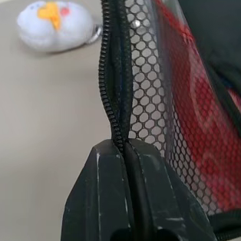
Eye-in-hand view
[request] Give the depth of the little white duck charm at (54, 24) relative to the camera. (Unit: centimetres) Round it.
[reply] 28
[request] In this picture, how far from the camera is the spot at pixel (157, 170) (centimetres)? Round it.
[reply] 7
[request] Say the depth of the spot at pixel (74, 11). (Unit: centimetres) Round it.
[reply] 28
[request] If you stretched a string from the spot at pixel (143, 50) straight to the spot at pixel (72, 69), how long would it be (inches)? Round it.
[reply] 7
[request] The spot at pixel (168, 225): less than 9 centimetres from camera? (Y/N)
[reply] Y
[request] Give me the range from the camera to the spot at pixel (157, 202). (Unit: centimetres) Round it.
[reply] 6
